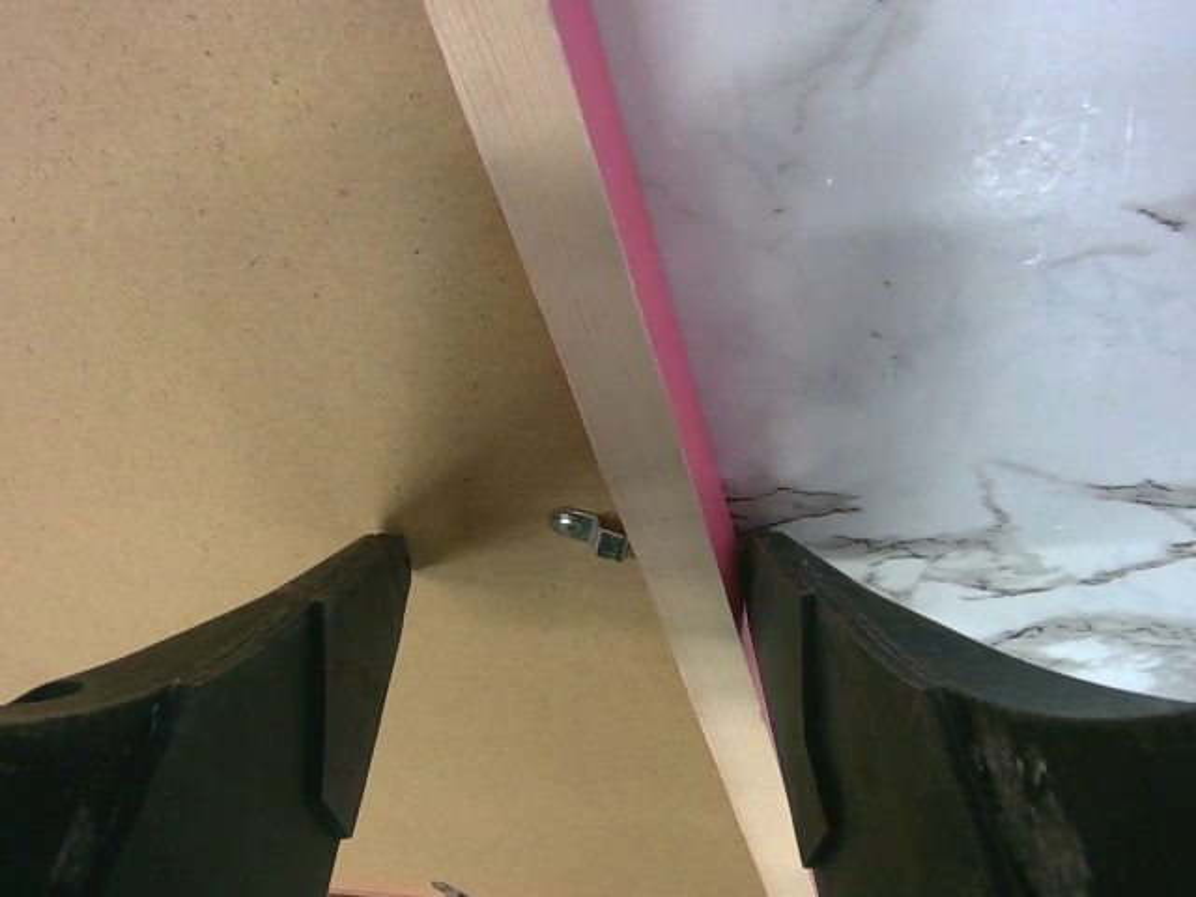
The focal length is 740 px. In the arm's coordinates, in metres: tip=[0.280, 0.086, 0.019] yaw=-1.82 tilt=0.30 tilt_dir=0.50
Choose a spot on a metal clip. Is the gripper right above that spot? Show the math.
Metal clip: at (574, 524)
Spot straight below the gripper: (573, 547)
Offset right in the picture: about 0.000 m
Offset up in the picture: about 0.007 m
Picture right, in the arm's axes = (cos(yaw), sin(yaw)) = (cos(-1.82), sin(-1.82)) = (-0.247, -0.969)
Picture up, in the arm's axes = (-sin(yaw), cos(yaw)) = (0.969, -0.247)
Move = offset right * picture right + offset up * picture up = 0.000 * (-0.247, -0.969) + 0.007 * (0.969, -0.247) = (0.007, -0.002) m
Target = tip + move = (0.280, 0.086) + (0.007, -0.002) = (0.287, 0.084) m
Distance to move = sqrt(0.007^2 + (-0.002)^2) = 0.007 m
Lined up (within 0.02 m)? 0.007 < 0.02, so yes
